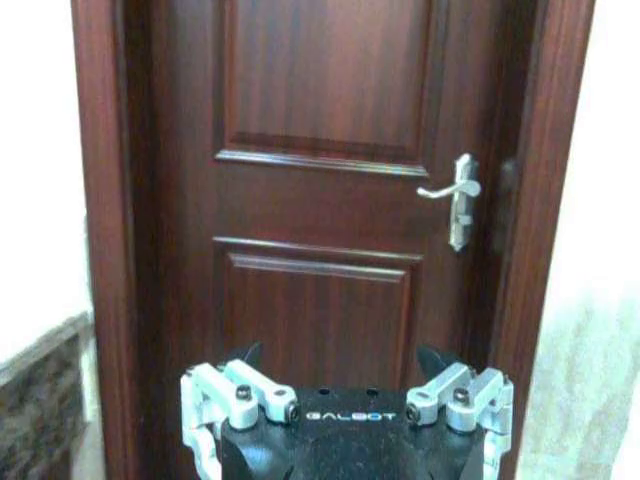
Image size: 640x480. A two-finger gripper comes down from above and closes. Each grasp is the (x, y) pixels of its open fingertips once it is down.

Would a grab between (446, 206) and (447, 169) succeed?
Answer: Yes

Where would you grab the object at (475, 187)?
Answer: [[444, 178], [444, 199]]

